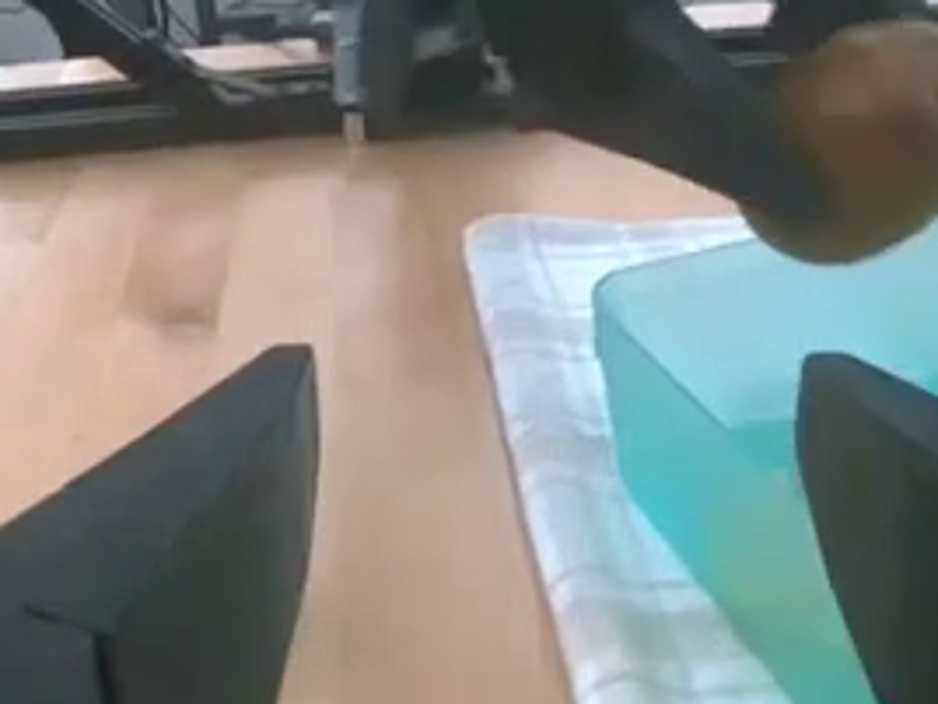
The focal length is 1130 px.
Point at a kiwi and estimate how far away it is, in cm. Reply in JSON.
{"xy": [890, 99], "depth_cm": 24.2}
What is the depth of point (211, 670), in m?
0.074
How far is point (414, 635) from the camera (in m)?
0.315
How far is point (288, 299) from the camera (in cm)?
48.7
